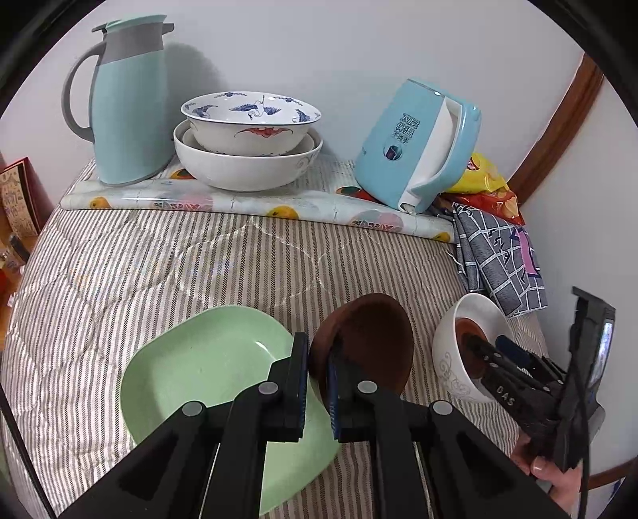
The spot at <360, 448> appears at a camera distance of 17.6 centimeters.
The spot at <418, 312> lies at a distance from the spot at <360, 448> of about 16.9 centimeters.
Looking through the camera, the spot at <232, 96> is about 28.2 centimeters away.
